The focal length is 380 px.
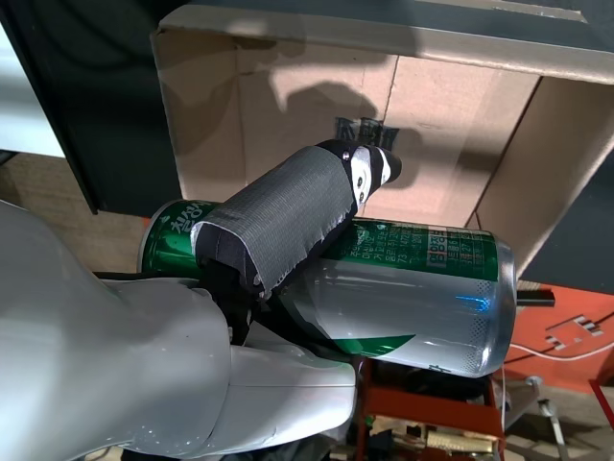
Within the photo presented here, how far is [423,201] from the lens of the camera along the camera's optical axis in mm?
319

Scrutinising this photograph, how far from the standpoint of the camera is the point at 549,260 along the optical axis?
335mm

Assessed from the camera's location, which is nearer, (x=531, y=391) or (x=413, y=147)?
(x=413, y=147)

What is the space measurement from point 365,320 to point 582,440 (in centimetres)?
283.1

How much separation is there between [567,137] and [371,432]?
1350 millimetres

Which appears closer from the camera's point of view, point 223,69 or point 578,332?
point 223,69

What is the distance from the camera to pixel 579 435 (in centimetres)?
214.3

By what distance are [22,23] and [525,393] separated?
2329 millimetres

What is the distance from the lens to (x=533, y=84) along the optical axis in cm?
24.2

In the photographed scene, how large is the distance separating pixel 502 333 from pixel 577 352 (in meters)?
2.015

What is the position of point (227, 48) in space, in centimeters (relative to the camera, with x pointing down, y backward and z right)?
(-12.5, -25.3, -5.6)

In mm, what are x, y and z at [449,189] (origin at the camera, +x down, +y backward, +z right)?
(-35, -307, 114)

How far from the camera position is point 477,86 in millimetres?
250

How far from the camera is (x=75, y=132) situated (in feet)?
1.137

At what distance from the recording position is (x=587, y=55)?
0.172 meters

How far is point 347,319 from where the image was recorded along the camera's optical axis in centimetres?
12.2

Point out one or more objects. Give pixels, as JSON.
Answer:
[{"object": "can", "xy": [413, 289]}]

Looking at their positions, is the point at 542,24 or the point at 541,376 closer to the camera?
the point at 542,24
